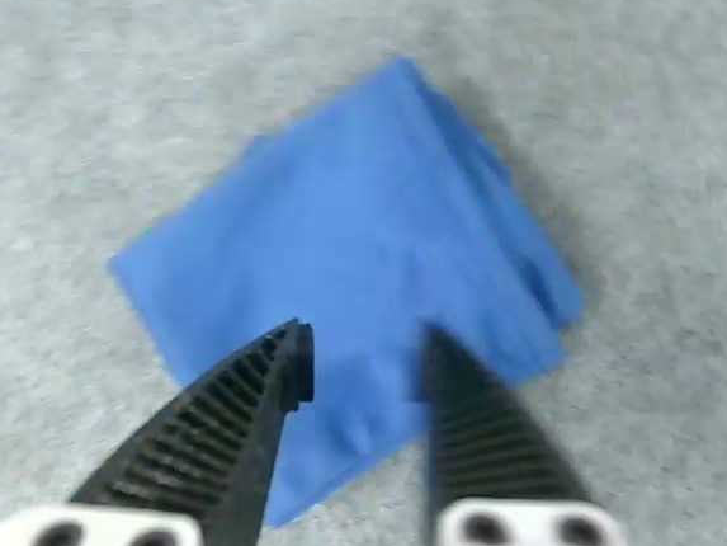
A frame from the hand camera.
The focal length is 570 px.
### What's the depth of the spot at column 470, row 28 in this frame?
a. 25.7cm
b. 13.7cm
a

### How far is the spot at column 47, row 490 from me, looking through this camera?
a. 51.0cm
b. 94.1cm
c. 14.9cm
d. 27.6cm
d

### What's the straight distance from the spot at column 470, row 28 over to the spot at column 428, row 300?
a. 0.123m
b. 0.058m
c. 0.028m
a

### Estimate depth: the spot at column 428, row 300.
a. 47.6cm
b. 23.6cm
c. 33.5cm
b

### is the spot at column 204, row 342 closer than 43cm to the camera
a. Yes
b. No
a

